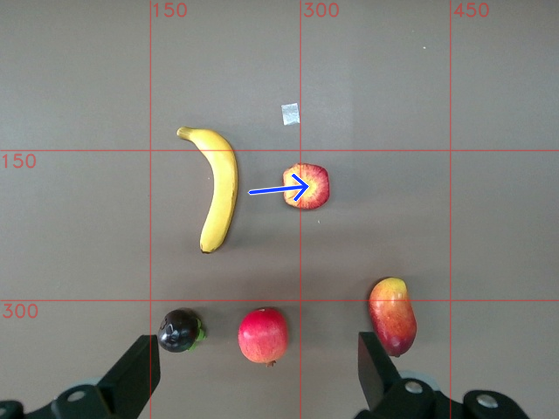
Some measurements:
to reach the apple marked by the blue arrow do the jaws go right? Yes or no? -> Yes.
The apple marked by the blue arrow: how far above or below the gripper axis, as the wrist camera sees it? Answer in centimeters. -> Up: 7.2cm.
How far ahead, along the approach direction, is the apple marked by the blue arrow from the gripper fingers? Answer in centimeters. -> 29.9cm.
